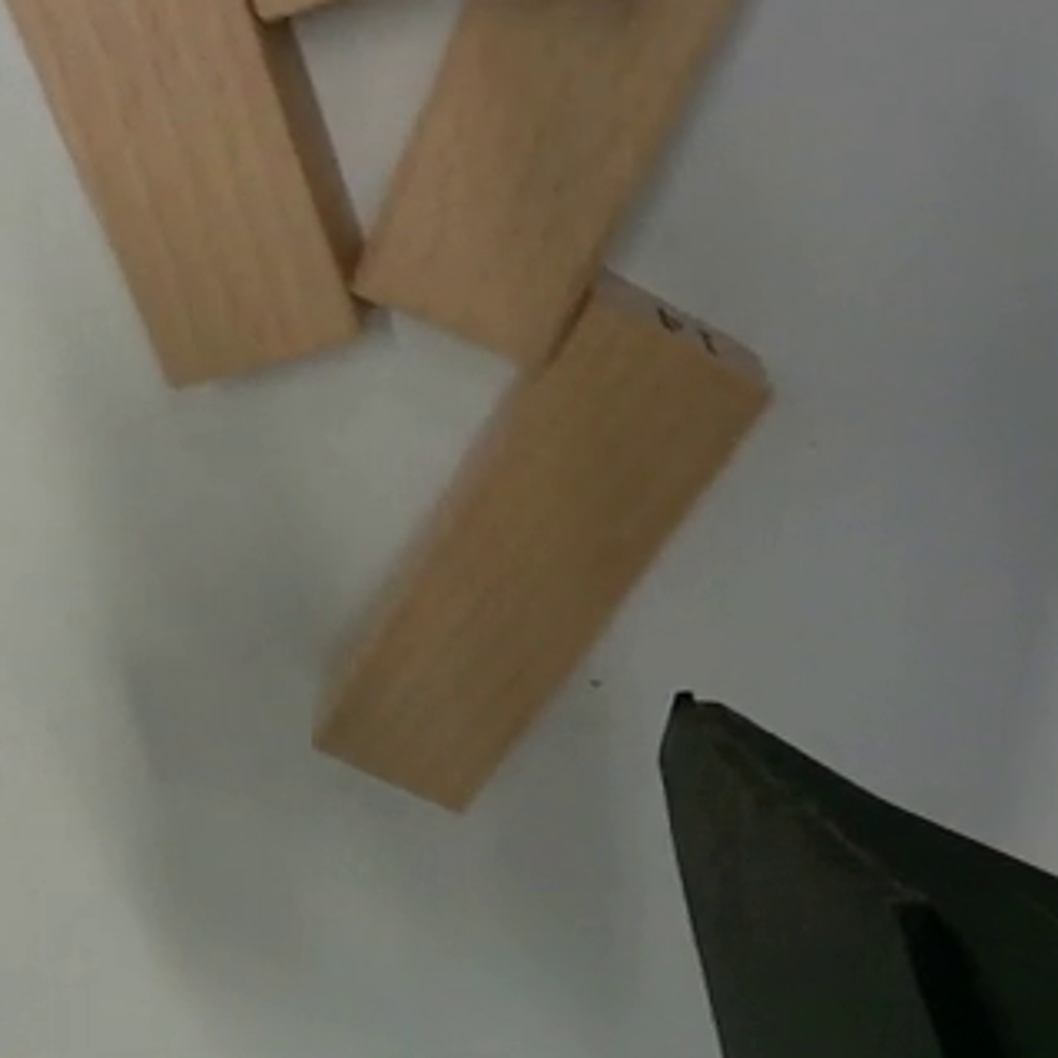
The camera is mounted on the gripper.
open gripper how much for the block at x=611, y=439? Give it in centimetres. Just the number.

3

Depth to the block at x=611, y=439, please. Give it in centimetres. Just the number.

15

